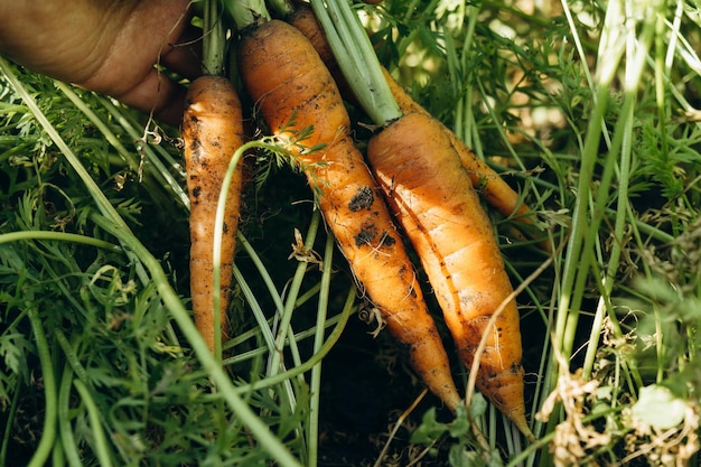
approx. length of the dirt-covered carrot located at (343, 188) = 19.0 cm
